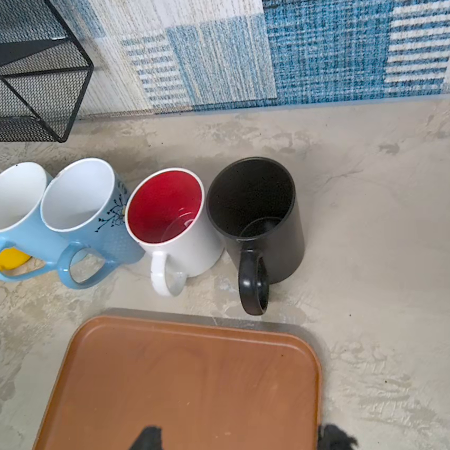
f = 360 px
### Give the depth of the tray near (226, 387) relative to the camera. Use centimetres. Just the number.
33.6

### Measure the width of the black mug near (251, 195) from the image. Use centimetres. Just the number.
6.7

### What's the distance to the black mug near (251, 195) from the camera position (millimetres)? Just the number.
365

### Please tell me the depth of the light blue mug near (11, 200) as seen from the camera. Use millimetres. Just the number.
406

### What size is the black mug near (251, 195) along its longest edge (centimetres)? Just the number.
11.7

